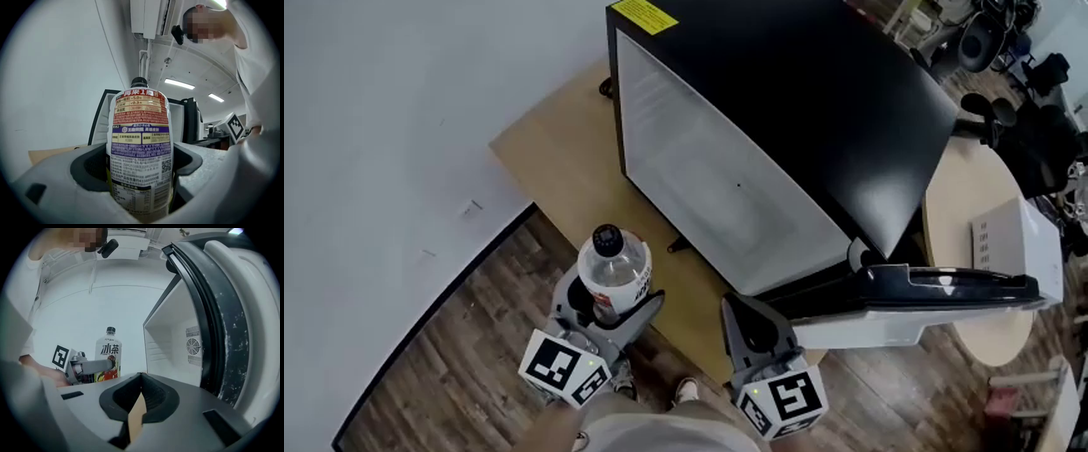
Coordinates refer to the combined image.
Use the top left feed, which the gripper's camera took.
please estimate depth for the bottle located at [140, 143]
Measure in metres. 0.058 metres
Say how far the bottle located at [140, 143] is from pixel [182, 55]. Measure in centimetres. 266.9 centimetres
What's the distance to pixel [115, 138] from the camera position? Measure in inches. 2.7 inches
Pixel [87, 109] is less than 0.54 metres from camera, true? No
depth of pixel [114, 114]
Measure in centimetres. 8.1 centimetres
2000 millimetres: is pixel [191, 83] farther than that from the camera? Yes
